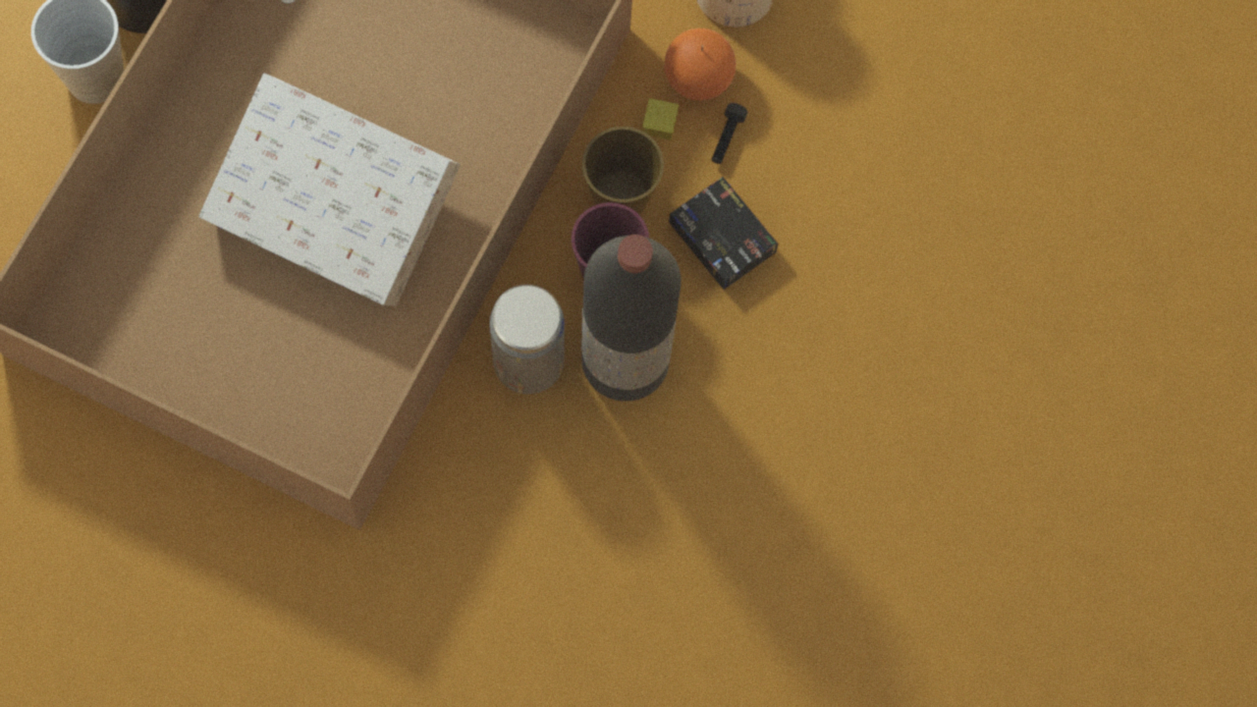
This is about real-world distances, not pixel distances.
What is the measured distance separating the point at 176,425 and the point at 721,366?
537 mm

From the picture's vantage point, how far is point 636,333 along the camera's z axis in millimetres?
2151

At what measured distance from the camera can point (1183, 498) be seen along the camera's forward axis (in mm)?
2340

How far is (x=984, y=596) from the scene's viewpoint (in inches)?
90.68

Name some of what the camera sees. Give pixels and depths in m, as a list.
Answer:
- bottle (628, 316): 2.124 m
- cup (81, 44): 2.430 m

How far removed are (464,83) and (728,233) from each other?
319 mm

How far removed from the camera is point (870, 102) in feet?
8.074

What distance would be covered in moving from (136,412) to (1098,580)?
0.949 metres

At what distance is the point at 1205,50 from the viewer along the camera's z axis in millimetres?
2490

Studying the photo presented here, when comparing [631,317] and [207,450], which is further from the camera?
[207,450]

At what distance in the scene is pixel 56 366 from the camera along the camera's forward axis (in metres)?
2.272

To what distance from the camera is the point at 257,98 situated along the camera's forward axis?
2.335 m

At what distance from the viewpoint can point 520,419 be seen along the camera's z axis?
7.693 feet

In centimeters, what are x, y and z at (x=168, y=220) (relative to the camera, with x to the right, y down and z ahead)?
(-46.5, -13.4, 239.5)

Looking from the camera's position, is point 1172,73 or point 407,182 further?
point 1172,73

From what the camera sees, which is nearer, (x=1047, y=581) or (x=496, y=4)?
(x=1047, y=581)

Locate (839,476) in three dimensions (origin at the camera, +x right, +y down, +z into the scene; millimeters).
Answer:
(208, 121, 2336)

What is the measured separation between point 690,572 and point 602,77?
1.729 ft
